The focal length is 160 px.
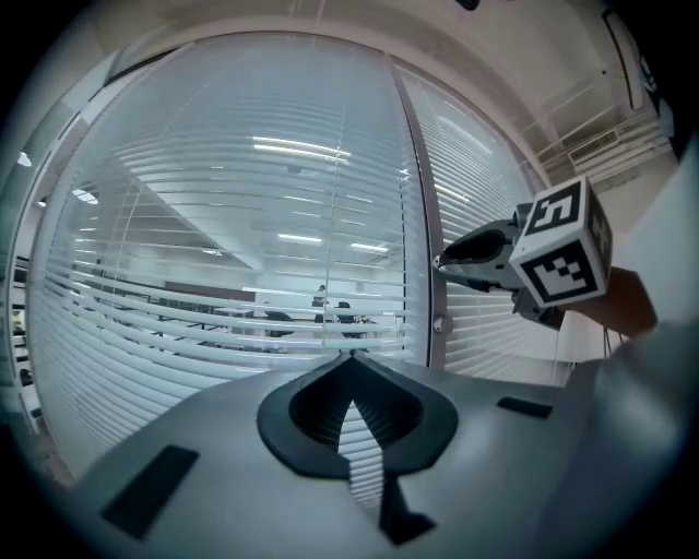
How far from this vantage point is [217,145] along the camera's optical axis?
0.638 feet

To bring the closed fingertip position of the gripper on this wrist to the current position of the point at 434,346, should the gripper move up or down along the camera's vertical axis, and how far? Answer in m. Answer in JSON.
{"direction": "down", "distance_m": 0.054}

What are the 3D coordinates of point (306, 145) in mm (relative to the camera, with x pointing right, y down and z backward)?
(-78, -234, -243)

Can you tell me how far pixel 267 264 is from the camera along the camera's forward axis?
0.676ft

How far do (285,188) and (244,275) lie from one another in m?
0.145

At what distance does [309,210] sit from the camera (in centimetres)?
23.4

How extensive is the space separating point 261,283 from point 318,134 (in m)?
0.289

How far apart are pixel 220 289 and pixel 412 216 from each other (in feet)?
1.061

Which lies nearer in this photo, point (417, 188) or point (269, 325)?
point (269, 325)

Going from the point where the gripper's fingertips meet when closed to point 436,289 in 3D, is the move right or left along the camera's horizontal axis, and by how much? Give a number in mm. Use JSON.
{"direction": "right", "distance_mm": 128}

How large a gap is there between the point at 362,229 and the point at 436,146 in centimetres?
37.0

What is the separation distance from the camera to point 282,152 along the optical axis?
229mm

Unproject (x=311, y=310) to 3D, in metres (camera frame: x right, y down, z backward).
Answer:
(-0.051, 0.045, -0.213)

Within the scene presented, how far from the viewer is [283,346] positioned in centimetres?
19.7

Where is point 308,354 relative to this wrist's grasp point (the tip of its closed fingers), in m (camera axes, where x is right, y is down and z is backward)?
(-0.063, 0.049, -0.093)

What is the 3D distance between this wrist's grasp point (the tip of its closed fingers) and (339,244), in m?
0.166

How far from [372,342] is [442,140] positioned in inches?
22.84

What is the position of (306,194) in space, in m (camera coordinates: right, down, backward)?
(-0.068, -0.127, -0.235)

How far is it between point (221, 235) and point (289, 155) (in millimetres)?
172

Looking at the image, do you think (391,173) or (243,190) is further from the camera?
(391,173)

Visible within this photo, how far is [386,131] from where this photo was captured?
30.0cm

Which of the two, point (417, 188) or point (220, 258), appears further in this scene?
point (417, 188)

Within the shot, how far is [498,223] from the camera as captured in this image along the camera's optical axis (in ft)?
0.572

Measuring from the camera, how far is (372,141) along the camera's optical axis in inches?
11.20

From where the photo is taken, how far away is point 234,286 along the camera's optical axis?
0.189 metres
